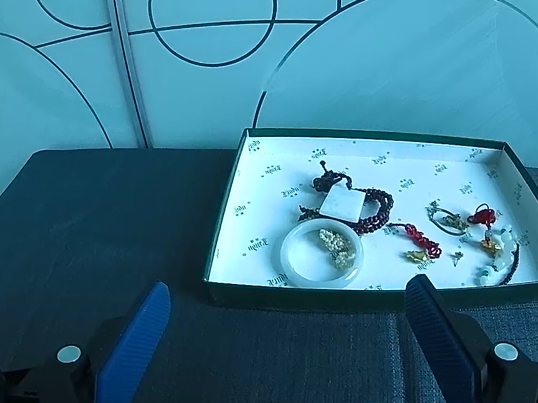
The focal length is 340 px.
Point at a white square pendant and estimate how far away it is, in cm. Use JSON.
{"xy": [344, 206], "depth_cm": 30.7}
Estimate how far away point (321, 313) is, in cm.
25.0
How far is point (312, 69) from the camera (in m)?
0.383
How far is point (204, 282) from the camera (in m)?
0.233
